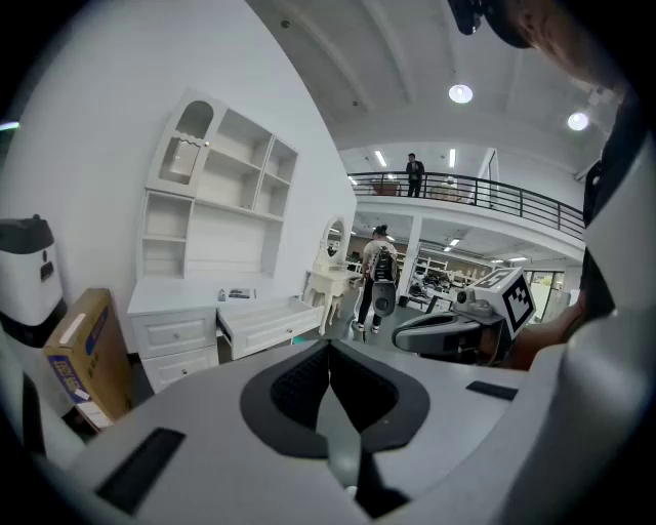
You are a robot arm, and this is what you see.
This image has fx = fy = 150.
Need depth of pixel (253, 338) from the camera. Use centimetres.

Depth: 60.8 centimetres.

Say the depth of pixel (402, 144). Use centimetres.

Looks like 398.0 centimetres.

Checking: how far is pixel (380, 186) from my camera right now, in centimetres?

Looks like 437.2 centimetres.

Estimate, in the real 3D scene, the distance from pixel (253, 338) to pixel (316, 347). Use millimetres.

My estimate is 659 millimetres.

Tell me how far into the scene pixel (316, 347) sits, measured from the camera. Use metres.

0.097 metres, roughly.

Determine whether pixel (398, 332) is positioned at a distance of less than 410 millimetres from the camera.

Yes

